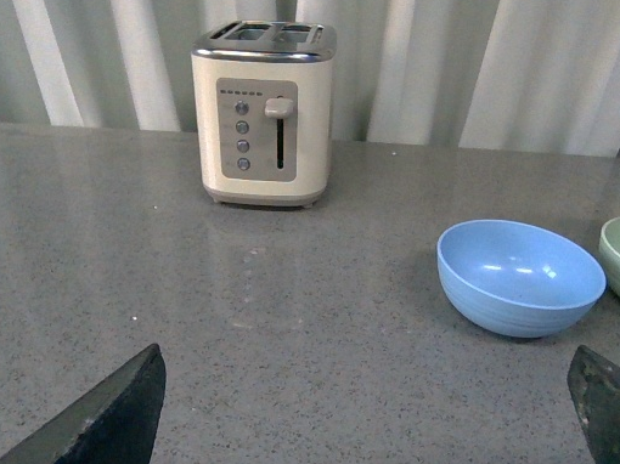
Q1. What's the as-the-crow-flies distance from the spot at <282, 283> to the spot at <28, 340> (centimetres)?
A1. Close to 21.2 centimetres.

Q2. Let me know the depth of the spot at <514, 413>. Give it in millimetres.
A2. It's roughly 319 millimetres from the lens.

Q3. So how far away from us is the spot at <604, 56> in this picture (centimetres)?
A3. Around 72.5 centimetres.

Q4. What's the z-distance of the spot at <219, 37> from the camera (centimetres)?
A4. About 55.1 centimetres from the camera.

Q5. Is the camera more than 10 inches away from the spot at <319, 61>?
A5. yes

